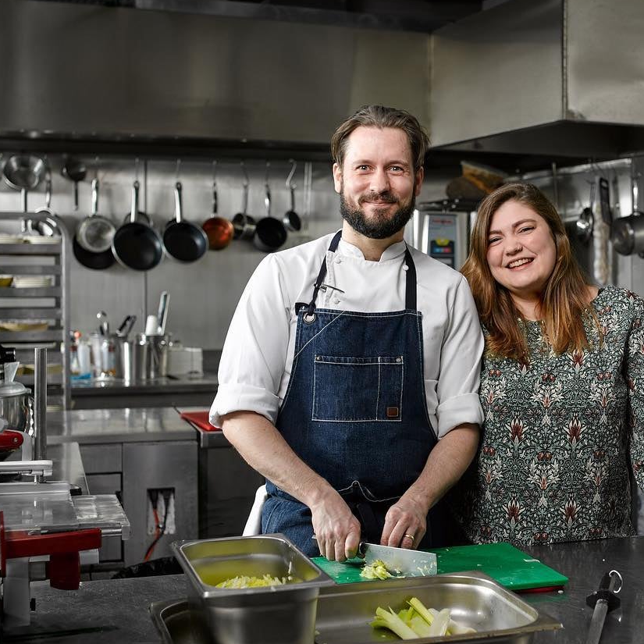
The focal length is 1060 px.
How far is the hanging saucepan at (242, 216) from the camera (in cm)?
625.0
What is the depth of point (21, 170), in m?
5.79
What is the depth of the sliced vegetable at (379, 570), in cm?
178.9
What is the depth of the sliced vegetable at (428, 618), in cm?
159.2
